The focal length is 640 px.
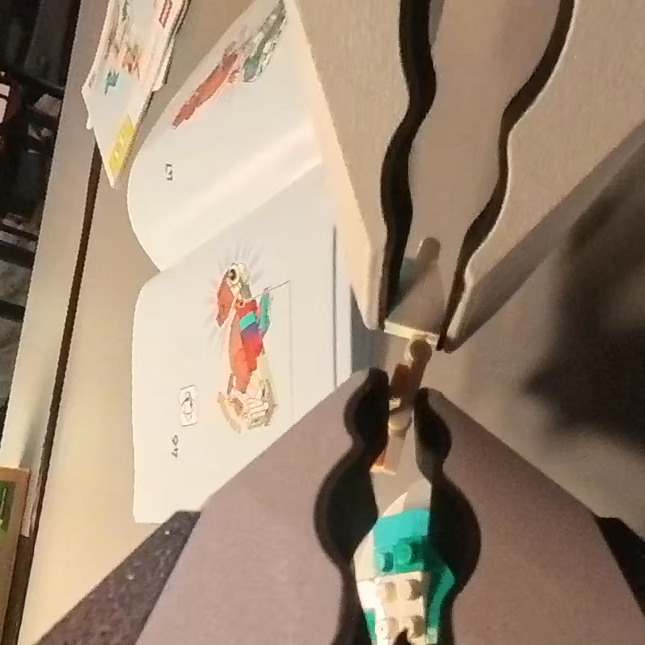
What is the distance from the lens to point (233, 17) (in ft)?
1.21

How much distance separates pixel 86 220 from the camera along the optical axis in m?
0.53

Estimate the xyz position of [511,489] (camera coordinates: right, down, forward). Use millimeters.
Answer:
(30, 26, 94)

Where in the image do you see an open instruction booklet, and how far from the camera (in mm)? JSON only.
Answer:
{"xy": [230, 322], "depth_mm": 259}

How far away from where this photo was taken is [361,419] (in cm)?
12.3

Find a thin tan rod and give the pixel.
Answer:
(399, 420)

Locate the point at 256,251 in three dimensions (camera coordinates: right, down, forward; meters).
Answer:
(-0.023, -0.023, 0.254)

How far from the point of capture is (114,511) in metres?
0.34

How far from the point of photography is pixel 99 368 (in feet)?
1.36

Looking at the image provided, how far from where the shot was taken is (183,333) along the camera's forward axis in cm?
29.4

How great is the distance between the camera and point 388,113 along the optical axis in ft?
0.40

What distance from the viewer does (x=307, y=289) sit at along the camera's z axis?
0.22 metres
